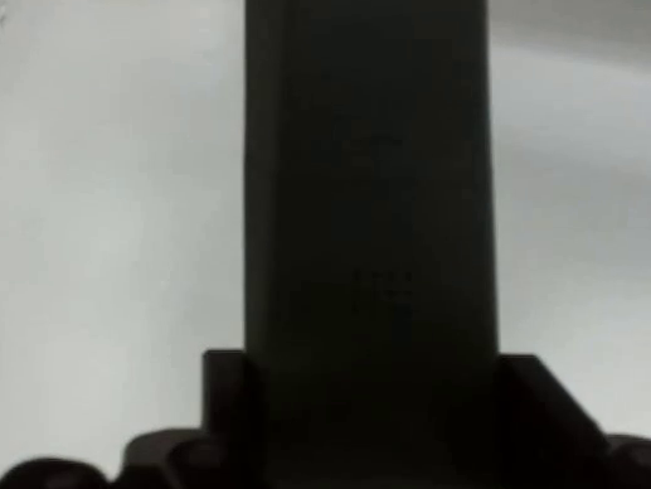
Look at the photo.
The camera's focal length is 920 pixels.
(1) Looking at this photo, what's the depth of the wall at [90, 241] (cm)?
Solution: 41.0 cm.
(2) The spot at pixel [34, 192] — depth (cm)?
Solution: 42.3 cm.
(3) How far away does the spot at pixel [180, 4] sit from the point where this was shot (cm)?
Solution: 42.3 cm.
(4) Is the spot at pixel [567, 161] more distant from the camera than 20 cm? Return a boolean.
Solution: True
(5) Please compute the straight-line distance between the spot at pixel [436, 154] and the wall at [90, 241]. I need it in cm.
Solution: 27.5 cm.
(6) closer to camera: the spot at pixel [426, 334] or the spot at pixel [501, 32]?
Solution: The spot at pixel [426, 334].
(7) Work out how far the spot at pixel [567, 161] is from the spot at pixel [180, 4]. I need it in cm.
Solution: 18.4 cm.
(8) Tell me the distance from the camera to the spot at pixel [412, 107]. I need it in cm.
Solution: 16.6 cm.
